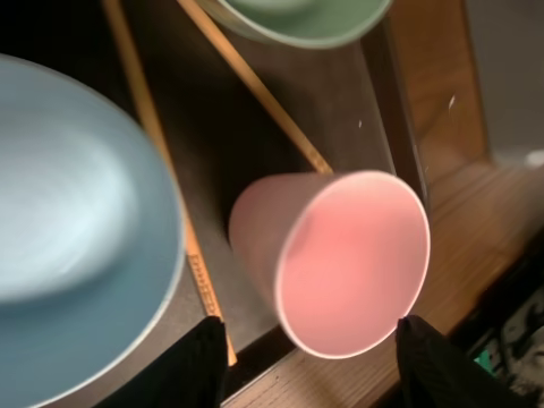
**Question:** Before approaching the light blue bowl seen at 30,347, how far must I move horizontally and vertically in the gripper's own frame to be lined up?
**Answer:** 0.111 m to the left, 0.044 m down

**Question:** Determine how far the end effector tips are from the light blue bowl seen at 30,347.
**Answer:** 0.125 m

